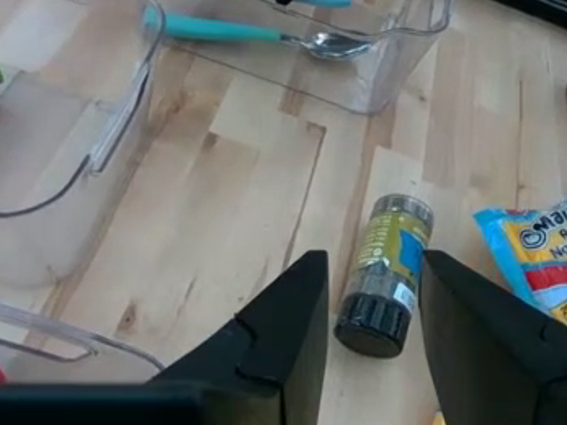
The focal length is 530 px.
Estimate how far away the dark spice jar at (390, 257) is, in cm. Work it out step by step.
Real size ≈ 10.9 cm
Opposite edges: (365, 353), (407, 195)
Size in the image = √((407 − 365)² + (353 − 195)²) = 163 px
Distance = focal length × real size ÷ size in the image = 530 × 10.9 ÷ 163 = 35.4 cm
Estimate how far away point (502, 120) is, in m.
0.511
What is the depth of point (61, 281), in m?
0.317
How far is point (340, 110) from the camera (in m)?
0.459
